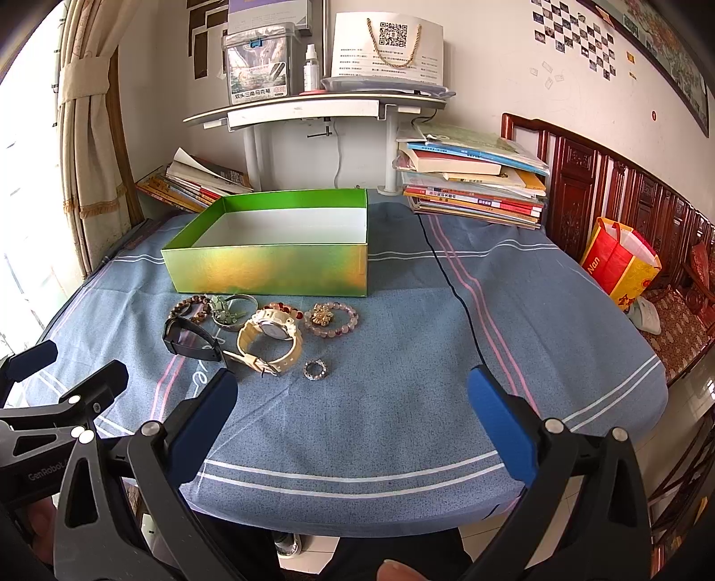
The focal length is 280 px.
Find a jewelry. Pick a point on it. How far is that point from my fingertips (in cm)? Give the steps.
Where the fingertips would meet: pixel (355, 366), depth ≈ 12.9 cm
Jewelry: pixel (318, 307), depth ≈ 30.3 cm
Forward = object depth - fingertip depth = 30.3 - 12.9 = 17.4 cm
Right of the fingertips ≈ -4.0 cm
Down from the fingertips ≈ -1.8 cm
Total distance = sqrt(forward^2 + right^2 + down^2) = sqrt(17.4^2 + (-4.0)^2 + (-1.8)^2) = 17.9 cm
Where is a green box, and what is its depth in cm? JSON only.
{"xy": [289, 257], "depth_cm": 30.2}
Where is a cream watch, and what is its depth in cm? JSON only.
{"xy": [274, 323], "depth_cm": 25.7}
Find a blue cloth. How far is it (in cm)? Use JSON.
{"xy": [378, 448], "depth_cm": 19.1}
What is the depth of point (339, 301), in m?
0.331
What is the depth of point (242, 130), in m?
0.603
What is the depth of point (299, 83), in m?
0.443
